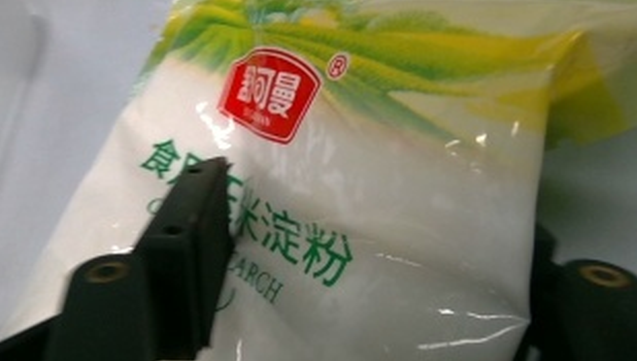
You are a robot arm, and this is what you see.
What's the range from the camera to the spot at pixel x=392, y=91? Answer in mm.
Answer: It's 83 mm away.
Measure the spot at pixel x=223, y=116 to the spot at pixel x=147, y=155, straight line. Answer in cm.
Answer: I get 2.2 cm.
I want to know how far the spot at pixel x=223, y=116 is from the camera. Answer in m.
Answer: It's roughly 0.097 m from the lens.
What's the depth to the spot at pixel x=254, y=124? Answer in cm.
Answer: The depth is 9.3 cm.
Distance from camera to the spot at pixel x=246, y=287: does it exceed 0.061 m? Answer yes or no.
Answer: Yes.
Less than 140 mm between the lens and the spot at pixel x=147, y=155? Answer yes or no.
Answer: Yes.
